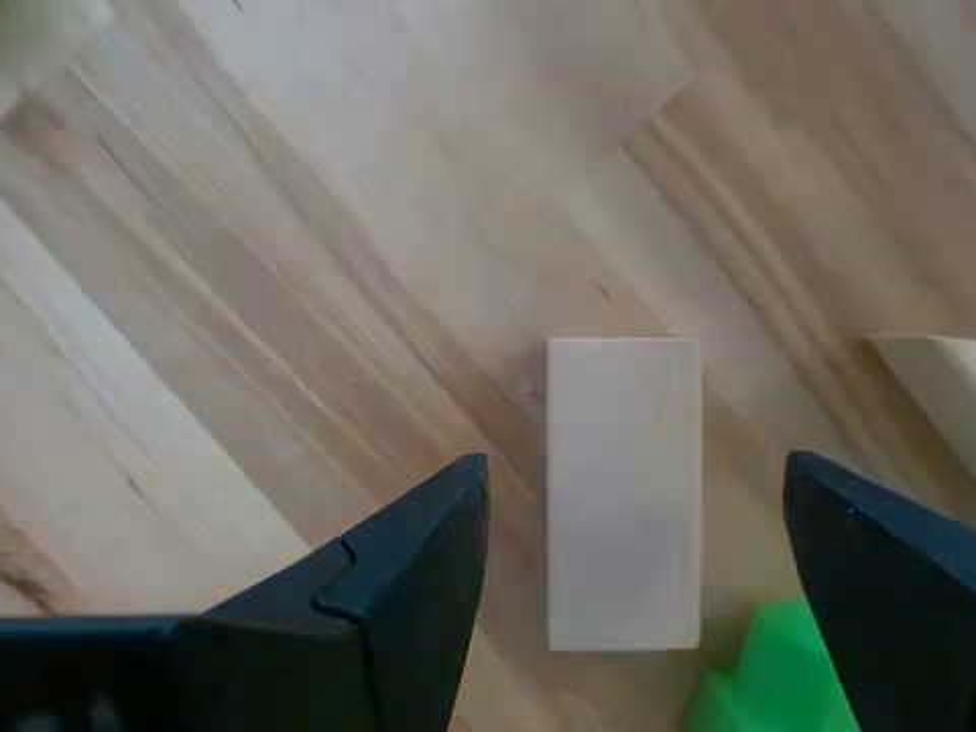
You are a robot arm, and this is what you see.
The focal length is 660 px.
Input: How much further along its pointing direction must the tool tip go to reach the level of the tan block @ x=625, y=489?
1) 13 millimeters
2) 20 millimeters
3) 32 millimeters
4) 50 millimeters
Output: 3) 32 millimeters
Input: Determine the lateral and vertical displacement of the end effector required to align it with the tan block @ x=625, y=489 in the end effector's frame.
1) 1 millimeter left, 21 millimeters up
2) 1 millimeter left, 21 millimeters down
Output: 2) 1 millimeter left, 21 millimeters down
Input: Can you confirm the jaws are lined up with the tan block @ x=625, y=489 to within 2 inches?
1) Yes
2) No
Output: 1) Yes
